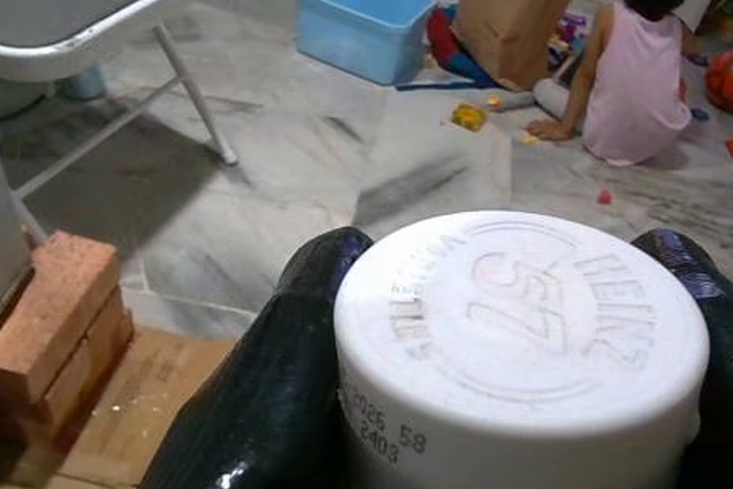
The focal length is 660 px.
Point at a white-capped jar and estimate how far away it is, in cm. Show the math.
Pixel: (520, 364)
Edge pixels: (339, 392), (699, 392)
Size in the image = 699 − 339 = 360 px
True size ≈ 3.4 cm
Distance from the camera = focal length × true size ÷ size in the image = 660 × 3.4 ÷ 360 = 6.2 cm
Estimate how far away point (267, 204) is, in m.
1.204
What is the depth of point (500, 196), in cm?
136.4
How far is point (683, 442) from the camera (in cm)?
6.3
